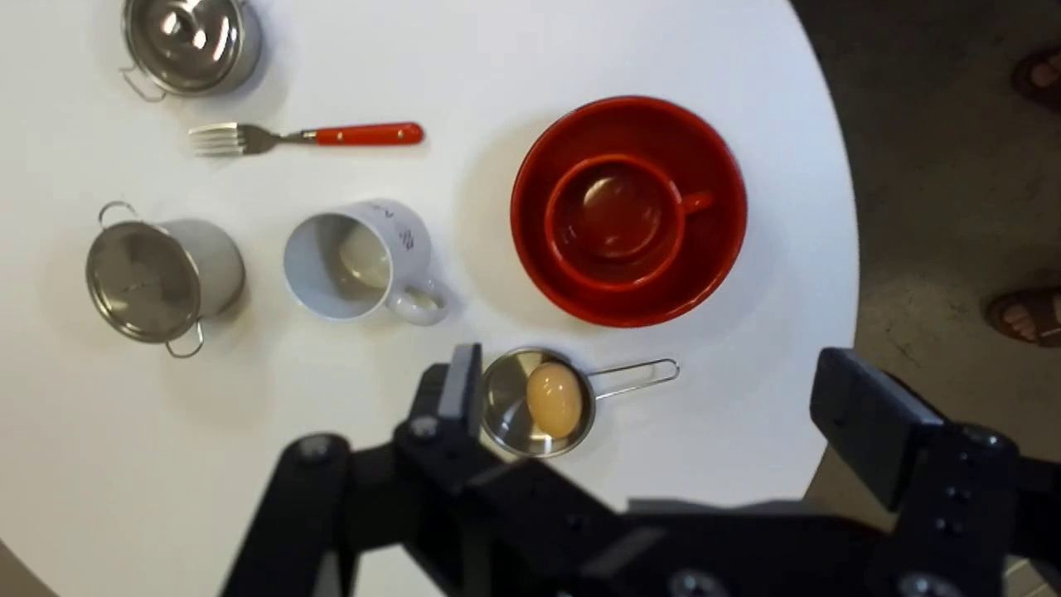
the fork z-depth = 50.8cm
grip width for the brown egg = 4.4cm
